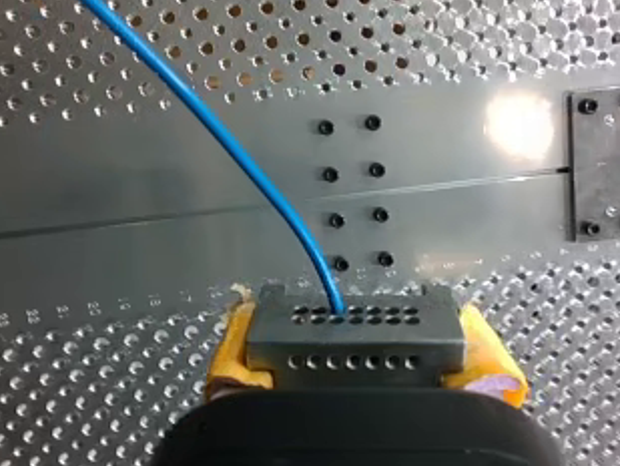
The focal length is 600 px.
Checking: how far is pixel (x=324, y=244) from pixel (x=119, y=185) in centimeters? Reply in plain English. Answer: 13.6 centimeters
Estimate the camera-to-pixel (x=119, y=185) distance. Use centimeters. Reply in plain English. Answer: I'd say 39.5 centimeters.
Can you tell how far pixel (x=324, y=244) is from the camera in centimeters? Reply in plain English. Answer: Maybe 40.3 centimeters.
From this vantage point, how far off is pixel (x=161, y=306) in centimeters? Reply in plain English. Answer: About 41.0 centimeters from the camera.
